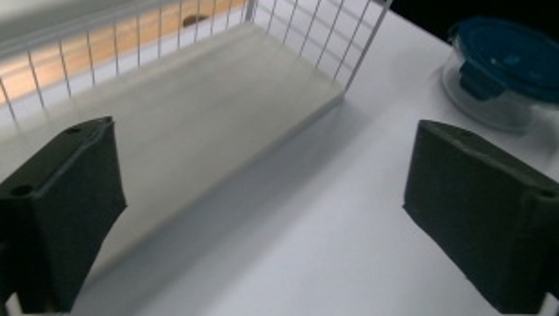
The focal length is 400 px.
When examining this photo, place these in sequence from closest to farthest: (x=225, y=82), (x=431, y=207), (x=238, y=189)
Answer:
(x=431, y=207) → (x=238, y=189) → (x=225, y=82)

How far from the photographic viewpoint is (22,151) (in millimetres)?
289

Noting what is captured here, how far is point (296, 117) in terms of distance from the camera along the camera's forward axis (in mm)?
391

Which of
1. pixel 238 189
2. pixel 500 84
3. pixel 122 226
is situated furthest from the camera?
pixel 500 84

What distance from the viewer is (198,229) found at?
0.30 meters

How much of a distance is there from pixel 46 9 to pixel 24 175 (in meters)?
0.08

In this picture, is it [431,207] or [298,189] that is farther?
[298,189]

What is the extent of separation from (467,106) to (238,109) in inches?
11.09

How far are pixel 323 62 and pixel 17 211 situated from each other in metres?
0.45

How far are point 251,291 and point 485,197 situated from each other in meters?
0.23

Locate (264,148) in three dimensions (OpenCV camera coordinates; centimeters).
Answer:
(-1.5, -0.9, 35.6)

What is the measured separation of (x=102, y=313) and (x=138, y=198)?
0.273 feet

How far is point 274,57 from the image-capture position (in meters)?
0.45

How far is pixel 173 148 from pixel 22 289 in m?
0.26

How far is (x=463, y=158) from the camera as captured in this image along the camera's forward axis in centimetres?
9.3

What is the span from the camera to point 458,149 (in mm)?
95

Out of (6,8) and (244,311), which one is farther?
(244,311)

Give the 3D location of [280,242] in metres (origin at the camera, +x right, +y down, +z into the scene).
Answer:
(0.000, 0.067, 0.317)

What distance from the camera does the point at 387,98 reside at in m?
0.47

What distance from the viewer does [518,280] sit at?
0.08m

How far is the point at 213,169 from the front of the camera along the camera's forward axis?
0.33 meters

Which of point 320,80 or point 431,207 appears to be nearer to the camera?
point 431,207

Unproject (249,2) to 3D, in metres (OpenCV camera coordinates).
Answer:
(-0.037, -0.189, 0.476)
